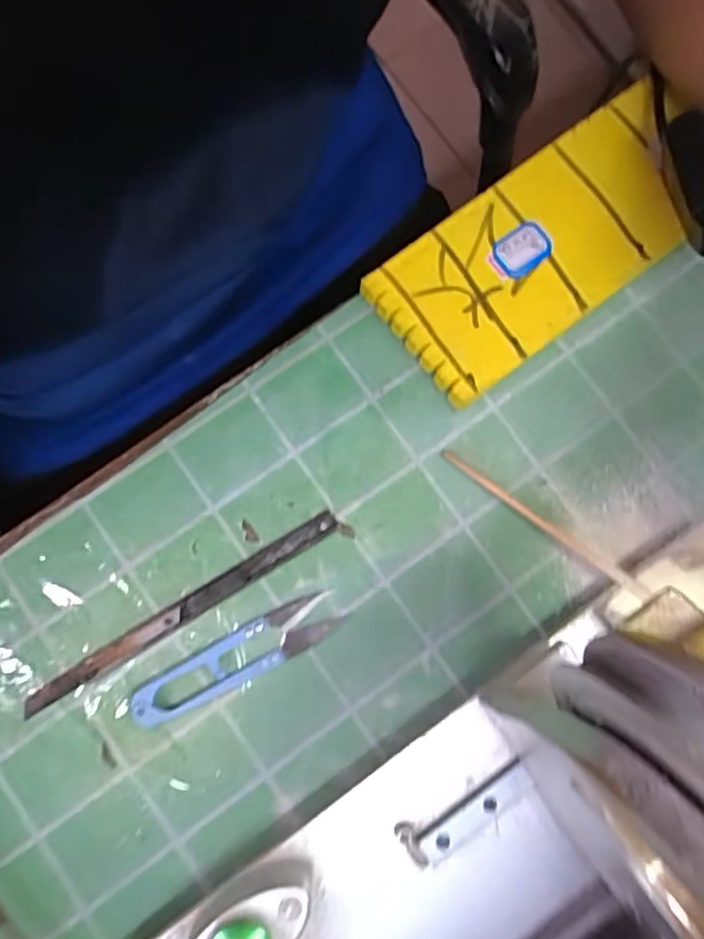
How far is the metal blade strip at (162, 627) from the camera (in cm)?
29.7
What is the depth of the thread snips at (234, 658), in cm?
29.5
